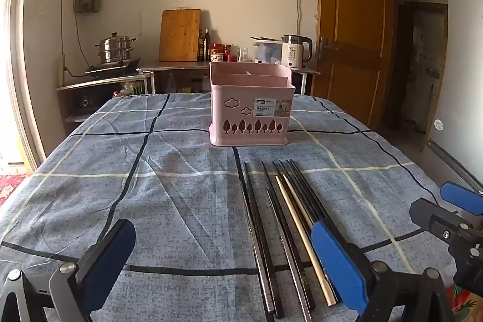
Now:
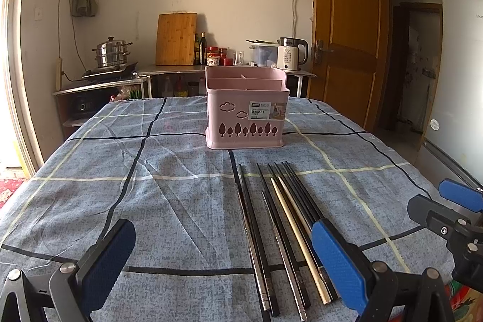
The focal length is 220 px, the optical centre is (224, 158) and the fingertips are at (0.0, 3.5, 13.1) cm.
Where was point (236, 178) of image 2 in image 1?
[240, 176]
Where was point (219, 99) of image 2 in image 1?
[223, 95]
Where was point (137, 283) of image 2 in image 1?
[139, 282]
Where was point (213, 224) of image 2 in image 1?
[217, 223]
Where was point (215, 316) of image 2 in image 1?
[219, 317]
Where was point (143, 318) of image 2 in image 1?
[144, 319]
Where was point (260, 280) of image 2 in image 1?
[264, 281]
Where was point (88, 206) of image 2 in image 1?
[90, 203]
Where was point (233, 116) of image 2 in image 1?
[237, 112]
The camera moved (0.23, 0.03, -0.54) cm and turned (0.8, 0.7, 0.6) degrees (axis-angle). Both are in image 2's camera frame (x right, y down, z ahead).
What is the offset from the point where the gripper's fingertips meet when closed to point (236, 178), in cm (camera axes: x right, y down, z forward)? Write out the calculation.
In image 1: (240, 176)
Lens distortion: small
With the camera's turn undone = (240, 176) rotated by (-0.8, -0.7, -0.6) degrees = (238, 179)
Shift in x = 238 - 236 = 2 px, too small to triangulate
Estimated depth ≈ 31.8 cm
Right of the camera = (x - centre x) × depth / focal length = (236 - 224) × 31.8 / 220 = 1.7 cm
Down from the camera = (y - centre y) × depth / focal length = (178 - 158) × 31.8 / 220 = 2.9 cm
Offset = (right, down, depth) - fingertips = (1.7, 2.9, 31.8) - (0.0, 3.5, 13.1) = (1.7, -0.6, 18.7) cm
Would the fingertips close on that exact spot? no
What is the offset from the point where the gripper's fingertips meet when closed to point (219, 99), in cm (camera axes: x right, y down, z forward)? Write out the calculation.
In image 1: (223, 95)
Lens distortion: small
With the camera's turn undone = (223, 95) rotated by (-0.8, -0.7, -0.6) degrees = (220, 98)
Shift in x = 220 - 219 = 1 px, too small to triangulate
Estimated depth ≈ 36.0 cm
Right of the camera = (x - centre x) × depth / focal length = (219 - 224) × 36.0 / 220 = -0.8 cm
Down from the camera = (y - centre y) × depth / focal length = (99 - 158) × 36.0 / 220 = -9.7 cm
Offset = (right, down, depth) - fingertips = (-0.8, -9.7, 36.0) - (0.0, 3.5, 13.1) = (-0.8, -13.2, 22.9) cm
Would the fingertips close on that exact spot? no
